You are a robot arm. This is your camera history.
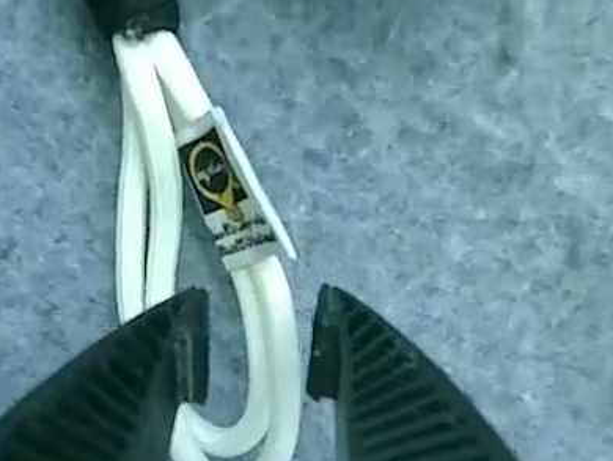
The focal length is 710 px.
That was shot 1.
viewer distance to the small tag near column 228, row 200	126 millimetres
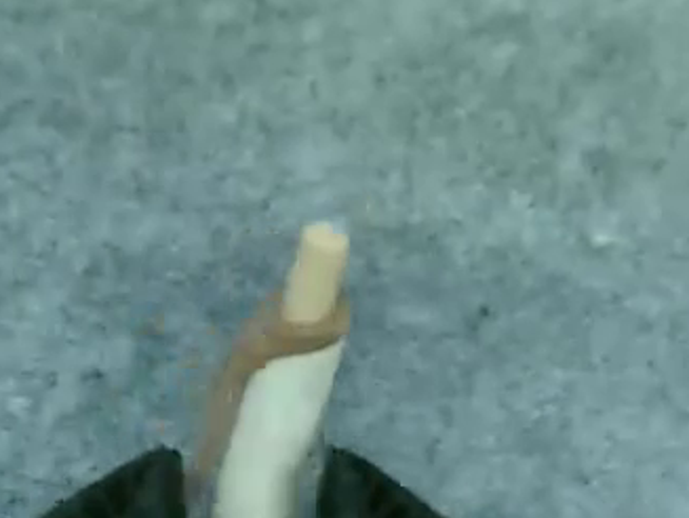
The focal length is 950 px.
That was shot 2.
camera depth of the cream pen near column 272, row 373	118 millimetres
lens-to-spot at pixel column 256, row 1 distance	122 millimetres
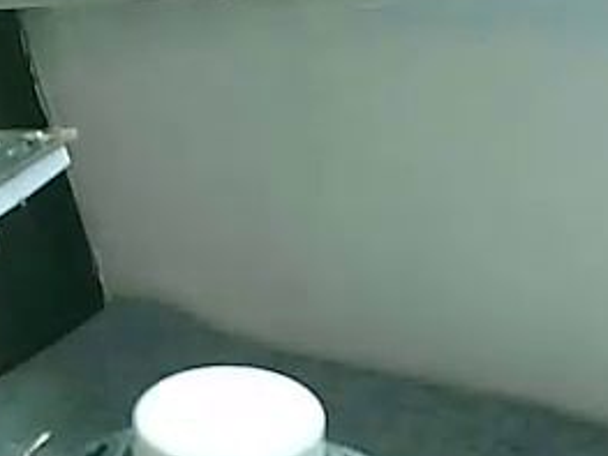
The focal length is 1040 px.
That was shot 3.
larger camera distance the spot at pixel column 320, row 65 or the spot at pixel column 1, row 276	The spot at pixel column 1, row 276
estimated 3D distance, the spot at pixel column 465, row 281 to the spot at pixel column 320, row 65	143 millimetres
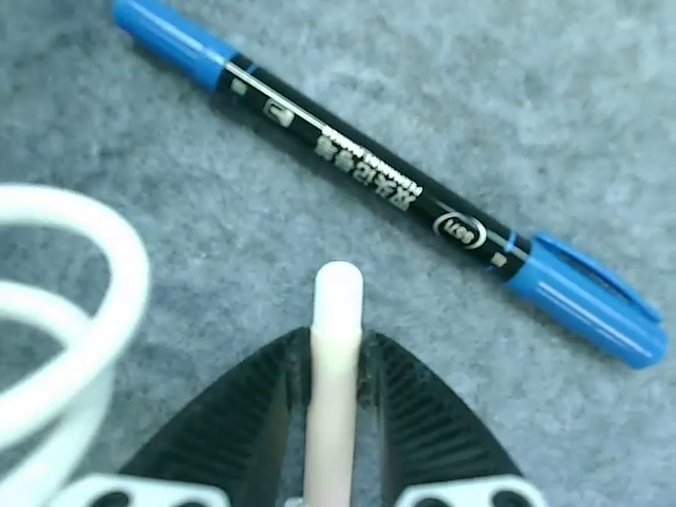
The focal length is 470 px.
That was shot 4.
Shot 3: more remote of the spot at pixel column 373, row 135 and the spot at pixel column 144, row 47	The spot at pixel column 144, row 47
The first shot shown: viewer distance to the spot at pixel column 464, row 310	145 millimetres
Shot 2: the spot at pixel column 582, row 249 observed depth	134 millimetres
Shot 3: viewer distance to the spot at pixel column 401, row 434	580 millimetres
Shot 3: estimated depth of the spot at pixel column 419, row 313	607 millimetres
